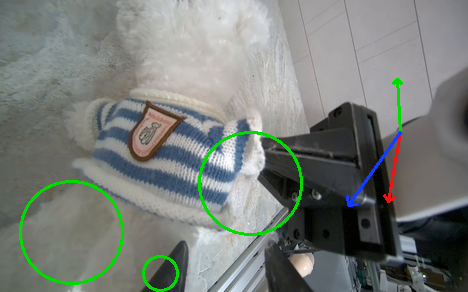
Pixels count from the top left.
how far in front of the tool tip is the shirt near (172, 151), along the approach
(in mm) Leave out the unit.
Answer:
24
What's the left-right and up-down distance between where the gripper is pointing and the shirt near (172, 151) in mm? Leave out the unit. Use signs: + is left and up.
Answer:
[29, 48]
